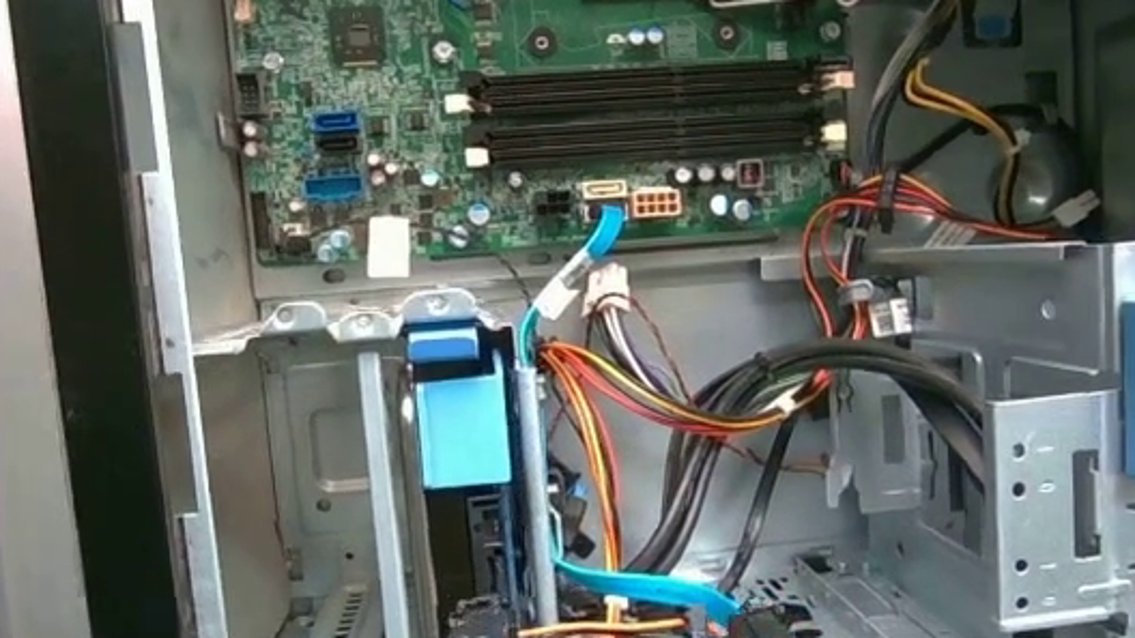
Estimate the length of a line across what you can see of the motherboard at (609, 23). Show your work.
Actual span ≈ 24.8 cm
Opposite edges: (233, 44), (843, 11)
Span in pixels = √((843 - 233)² + (44 - 11)²) = 611 px
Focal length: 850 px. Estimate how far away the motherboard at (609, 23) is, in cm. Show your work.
Distance from the camera = focal length · actual span / span in pixels = 850 · 24.8 / 611 = 34.5 cm
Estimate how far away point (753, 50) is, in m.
0.35
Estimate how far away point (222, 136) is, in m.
0.31
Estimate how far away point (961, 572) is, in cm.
30.2
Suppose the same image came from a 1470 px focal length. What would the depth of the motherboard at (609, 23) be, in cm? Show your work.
Distance from the camera = focal length · actual span / span in pixels = 1470 · 24.8 / 611 = 59.7 cm
